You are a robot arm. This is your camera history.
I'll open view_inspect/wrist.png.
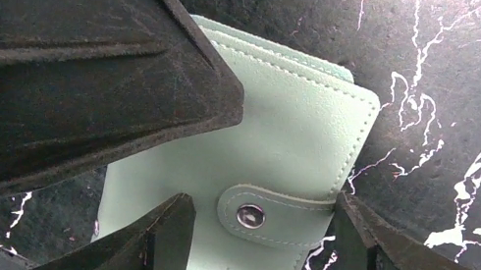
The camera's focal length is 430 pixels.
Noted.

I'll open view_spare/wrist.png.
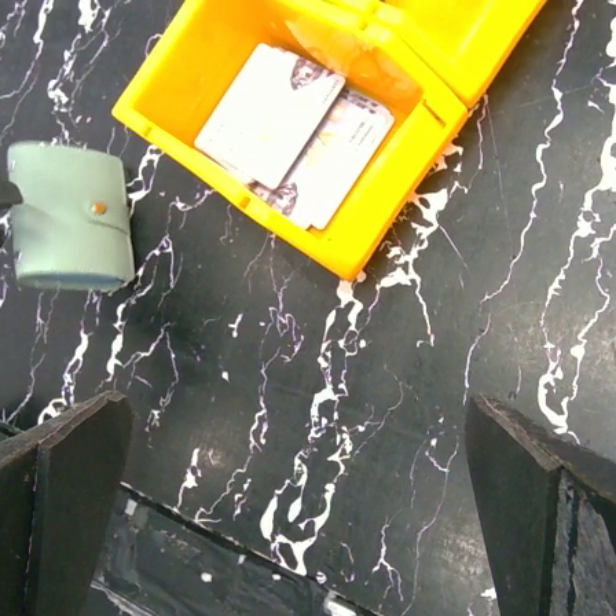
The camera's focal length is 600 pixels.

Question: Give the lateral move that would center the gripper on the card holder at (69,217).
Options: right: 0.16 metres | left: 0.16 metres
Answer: left: 0.16 metres

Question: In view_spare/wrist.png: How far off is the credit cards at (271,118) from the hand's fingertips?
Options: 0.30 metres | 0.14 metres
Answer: 0.30 metres

